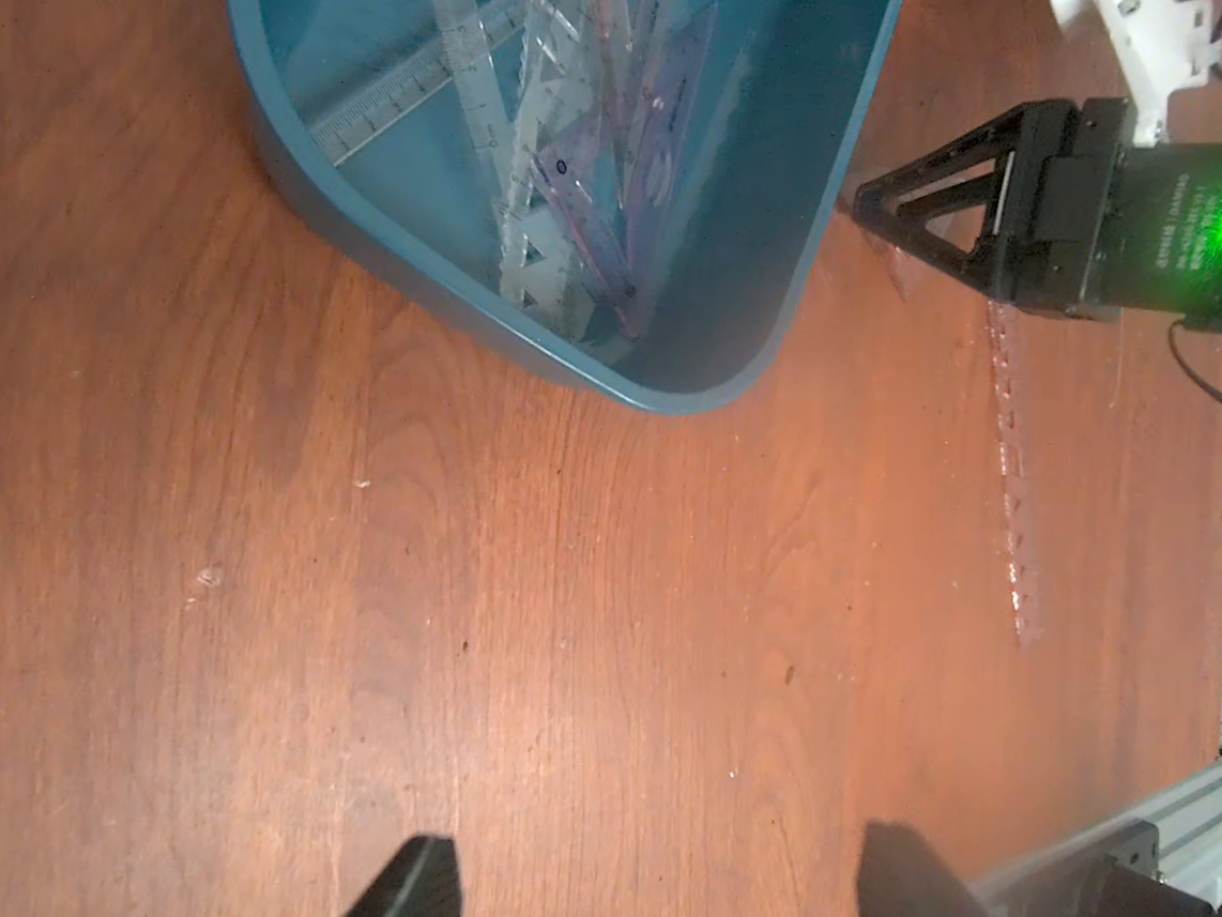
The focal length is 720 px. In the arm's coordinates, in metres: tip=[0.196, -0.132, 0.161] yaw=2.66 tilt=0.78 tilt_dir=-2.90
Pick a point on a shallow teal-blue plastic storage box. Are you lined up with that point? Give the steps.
Shallow teal-blue plastic storage box: at (784, 14)
Where the gripper would land, going straight down: (366, 621)
Gap right in the picture ≈ 0.157 m
Gap up in the picture ≈ 0.218 m
Picture right, in the arm's axes = (cos(yaw), sin(yaw)) = (cos(2.66), sin(2.66)) = (-0.886, 0.463)
Picture up, in the arm's axes = (-sin(yaw), cos(yaw)) = (-0.463, -0.886)
Move = gap right · picture right + gap up · picture up = 0.157 · (-0.886, 0.463) + 0.218 · (-0.463, -0.886) = (-0.240, -0.120) m
New position = tip + move = (0.196, -0.132) + (-0.240, -0.120) = (-0.044, -0.252) m
Length of the move = √((-0.240)² + (-0.120)²) = 0.268 m
Lined up (within 0.02 m)? 0.268 ≥ 0.02, so no
